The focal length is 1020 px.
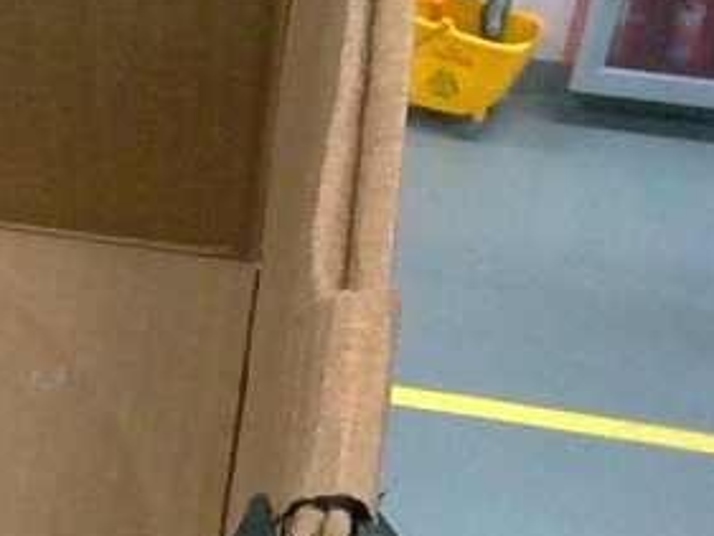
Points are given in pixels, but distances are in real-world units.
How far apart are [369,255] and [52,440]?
200 mm

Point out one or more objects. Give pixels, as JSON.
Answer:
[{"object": "yellow mop bucket", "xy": [468, 52]}]

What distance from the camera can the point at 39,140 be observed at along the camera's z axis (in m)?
0.300

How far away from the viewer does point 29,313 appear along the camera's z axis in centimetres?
31.3

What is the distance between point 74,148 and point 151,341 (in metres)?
0.064

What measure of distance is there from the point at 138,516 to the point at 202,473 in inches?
0.87

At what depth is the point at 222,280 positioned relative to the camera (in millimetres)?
331

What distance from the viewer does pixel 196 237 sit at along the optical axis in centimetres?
33.1

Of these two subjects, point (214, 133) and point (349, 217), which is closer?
point (349, 217)

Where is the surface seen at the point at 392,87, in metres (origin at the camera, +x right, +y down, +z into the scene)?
(0.004, -0.023, 0.135)

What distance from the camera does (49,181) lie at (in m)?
0.314

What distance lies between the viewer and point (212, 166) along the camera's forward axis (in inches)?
11.99

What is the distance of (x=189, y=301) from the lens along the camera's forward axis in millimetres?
324

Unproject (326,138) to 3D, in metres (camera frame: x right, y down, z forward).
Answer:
(-0.004, -0.017, 0.135)

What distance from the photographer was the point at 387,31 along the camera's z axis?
0.461 feet

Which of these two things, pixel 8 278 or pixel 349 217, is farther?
pixel 8 278
